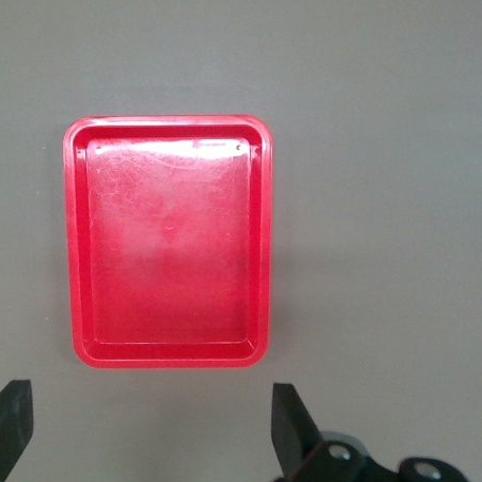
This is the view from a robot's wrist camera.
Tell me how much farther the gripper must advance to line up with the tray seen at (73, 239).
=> 37.2 centimetres.
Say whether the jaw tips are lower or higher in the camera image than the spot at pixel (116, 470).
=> Higher.
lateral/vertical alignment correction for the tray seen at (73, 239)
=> Left 12.8 centimetres, up 2.1 centimetres.
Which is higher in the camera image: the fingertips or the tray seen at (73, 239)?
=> The tray seen at (73, 239).
